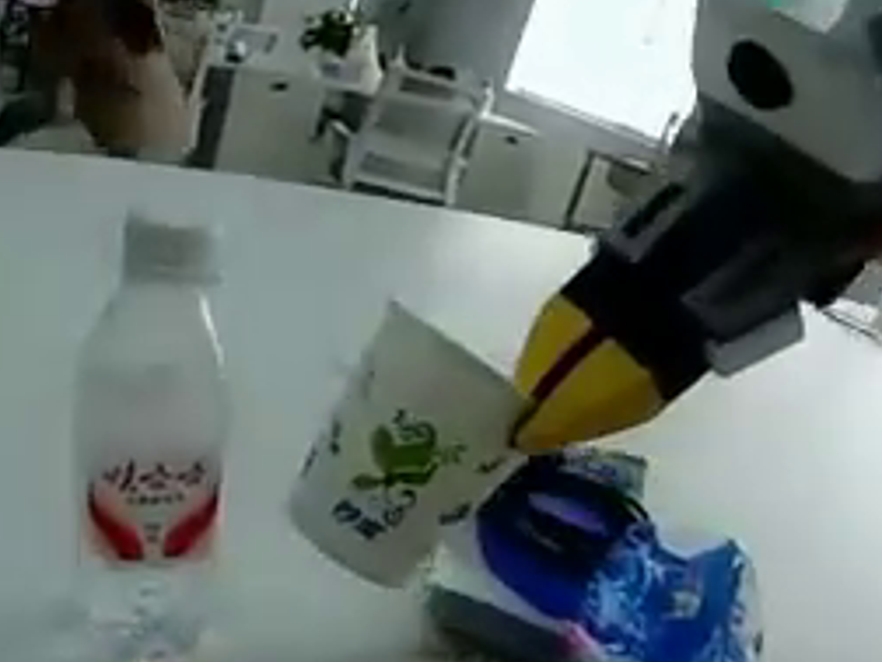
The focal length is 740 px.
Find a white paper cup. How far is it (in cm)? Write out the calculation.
Position in the image: (383, 460)
Endpoints: (334, 411), (474, 504)
Size in pixels = sqrt((474 - 334)**2 + (504 - 411)**2) = 168 px
True size ~ 5.4 cm
Distance = focal length * true size / size in pixels = 740 * 5.4 / 168 = 23.8 cm
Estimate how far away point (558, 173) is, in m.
3.696
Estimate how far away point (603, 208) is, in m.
3.403
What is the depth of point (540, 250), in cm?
112.2
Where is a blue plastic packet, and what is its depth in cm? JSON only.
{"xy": [624, 600], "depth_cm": 34.9}
